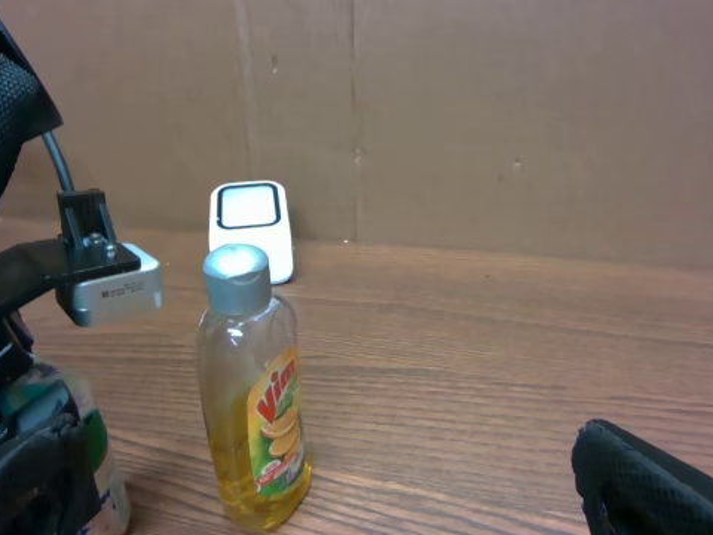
> Along the approach vector, what's the offset from the TCP to the bottle at pixel (248, 364)? Round it. Don't use digits.
Five inches.
> Which way should the end effector shift to line up with the bottle at pixel (248, 364), left or right?
Left.
